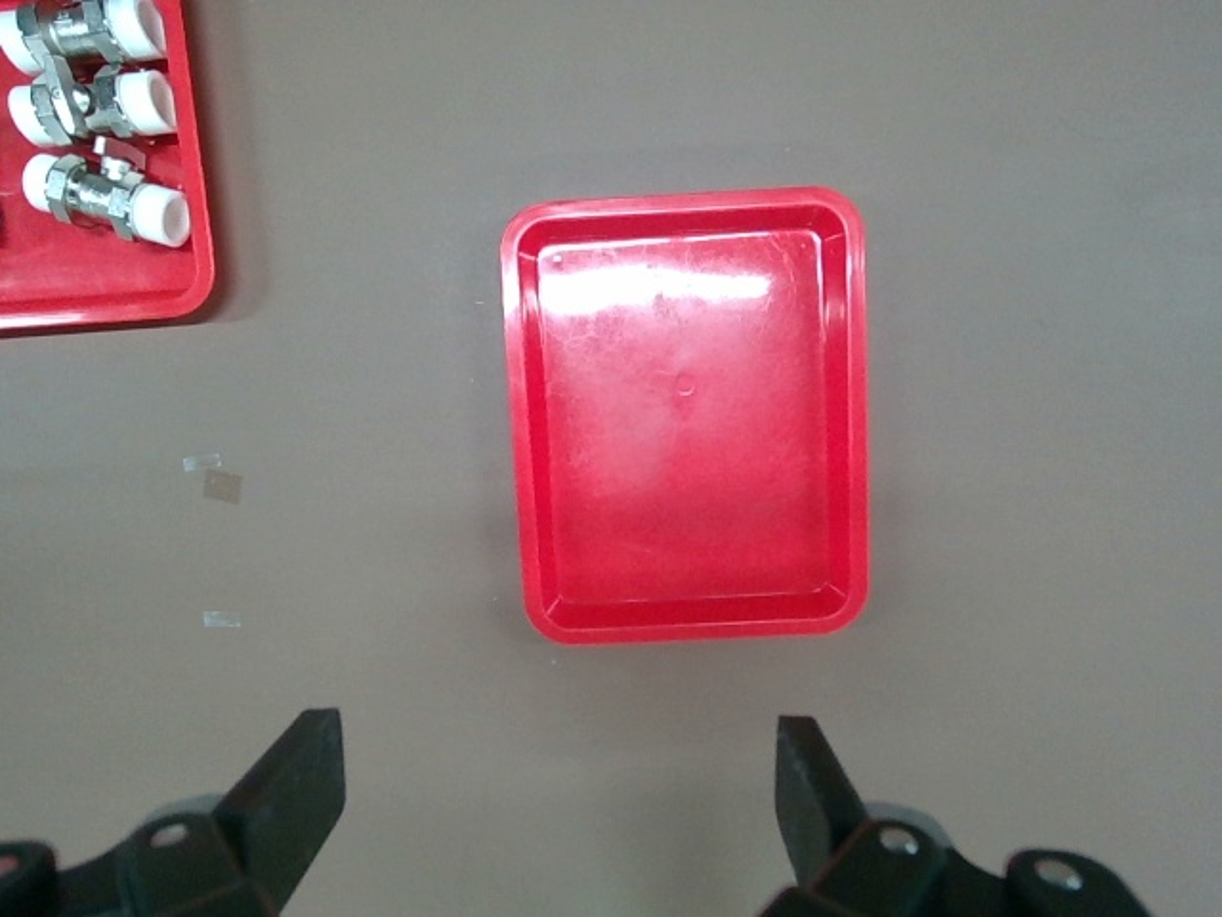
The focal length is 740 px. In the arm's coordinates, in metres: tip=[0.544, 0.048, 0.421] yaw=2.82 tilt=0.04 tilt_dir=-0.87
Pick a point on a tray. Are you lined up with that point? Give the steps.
Tray: pixel (684, 329)
Where the gripper would land: (616, 486)
Error right in the image: about 0.055 m
Error up in the image: about 0.120 m
Image right, in the arm's axes = (cos(yaw), sin(yaw)) = (cos(2.82), sin(2.82)) = (-0.949, 0.316)
Image up, in the arm's axes = (-sin(yaw), cos(yaw)) = (-0.316, -0.949)
Move = error right * image right + error up * image up = 0.055 * (-0.949, 0.316) + 0.120 * (-0.316, -0.949) = (-0.090, -0.097) m
Goal = tip + move = (0.544, 0.048) + (-0.090, -0.097) = (0.454, -0.049) m
Distance to move = sqrt((-0.090)^2 + (-0.097)^2) = 0.132 m
Lined up (within 0.02 m)? 0.132 >= 0.02, so no
